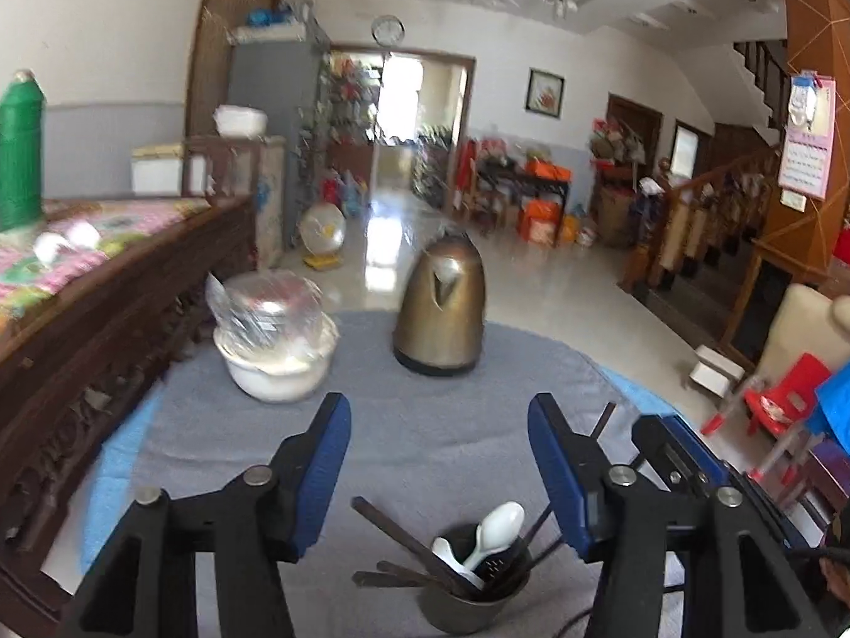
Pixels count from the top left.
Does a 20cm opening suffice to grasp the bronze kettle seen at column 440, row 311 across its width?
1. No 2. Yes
2
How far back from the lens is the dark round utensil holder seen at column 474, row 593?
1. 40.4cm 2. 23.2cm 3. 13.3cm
2
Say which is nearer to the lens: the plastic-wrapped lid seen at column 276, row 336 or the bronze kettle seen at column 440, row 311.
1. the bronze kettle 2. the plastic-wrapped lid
2
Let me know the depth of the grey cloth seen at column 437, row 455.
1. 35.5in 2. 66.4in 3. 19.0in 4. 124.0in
3
